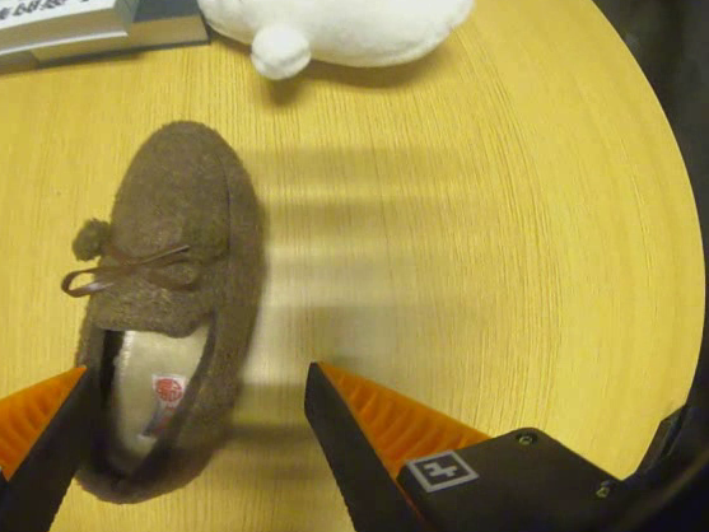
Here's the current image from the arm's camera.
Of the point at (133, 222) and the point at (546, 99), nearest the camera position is the point at (133, 222).
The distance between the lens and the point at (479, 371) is 26.6 cm.
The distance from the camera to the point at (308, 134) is 27.7 cm.
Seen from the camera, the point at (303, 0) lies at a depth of 20.1 cm.
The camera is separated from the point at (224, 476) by 23.0 cm.
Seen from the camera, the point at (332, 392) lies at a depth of 13.8 cm.
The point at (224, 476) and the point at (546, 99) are 41.4 cm apart.
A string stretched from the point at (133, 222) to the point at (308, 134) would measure 14.8 cm.
